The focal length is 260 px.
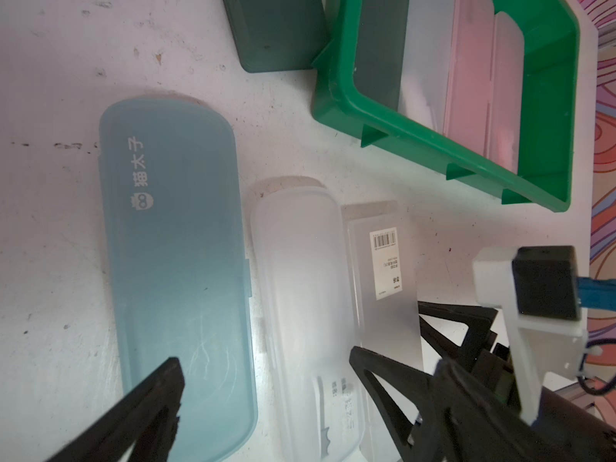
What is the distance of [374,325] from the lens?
0.245 metres

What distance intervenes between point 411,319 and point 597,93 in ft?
2.548

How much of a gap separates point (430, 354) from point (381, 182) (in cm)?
19.2

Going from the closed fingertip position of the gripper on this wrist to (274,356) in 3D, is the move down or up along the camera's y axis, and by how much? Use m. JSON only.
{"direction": "down", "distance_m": 0.042}

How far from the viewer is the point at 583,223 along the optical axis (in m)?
0.530

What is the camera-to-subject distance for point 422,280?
289 millimetres

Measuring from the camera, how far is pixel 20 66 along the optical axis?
0.133 m

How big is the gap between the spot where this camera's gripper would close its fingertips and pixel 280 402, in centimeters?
13.6

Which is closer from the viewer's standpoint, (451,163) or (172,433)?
(172,433)

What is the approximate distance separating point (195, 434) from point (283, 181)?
171 mm

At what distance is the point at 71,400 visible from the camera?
14.6cm

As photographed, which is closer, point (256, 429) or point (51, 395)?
point (51, 395)

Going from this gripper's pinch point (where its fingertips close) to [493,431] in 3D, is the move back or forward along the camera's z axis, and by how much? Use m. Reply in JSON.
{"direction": "back", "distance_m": 0.030}

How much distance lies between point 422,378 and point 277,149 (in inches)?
7.29

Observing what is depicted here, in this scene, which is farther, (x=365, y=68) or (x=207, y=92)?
(x=365, y=68)

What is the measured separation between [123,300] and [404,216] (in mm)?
247

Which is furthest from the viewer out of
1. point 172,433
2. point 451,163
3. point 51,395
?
point 451,163

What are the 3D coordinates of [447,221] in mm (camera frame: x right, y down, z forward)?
(167, -10, 310)

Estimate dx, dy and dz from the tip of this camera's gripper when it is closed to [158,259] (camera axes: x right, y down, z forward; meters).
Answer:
(-0.087, -0.034, 0.055)

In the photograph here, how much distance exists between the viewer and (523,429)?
0.063 m

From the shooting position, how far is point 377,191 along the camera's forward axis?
0.836 ft

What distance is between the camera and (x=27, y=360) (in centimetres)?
13.7

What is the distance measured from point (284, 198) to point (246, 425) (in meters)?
0.153

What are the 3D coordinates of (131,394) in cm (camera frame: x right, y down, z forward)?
(-5.1, 4.4, 7.5)

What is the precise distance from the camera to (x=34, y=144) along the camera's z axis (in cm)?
13.6

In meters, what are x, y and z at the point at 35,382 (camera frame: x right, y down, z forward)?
(-0.147, 0.076, 0.139)

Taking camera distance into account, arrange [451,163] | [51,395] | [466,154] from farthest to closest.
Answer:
[451,163], [466,154], [51,395]
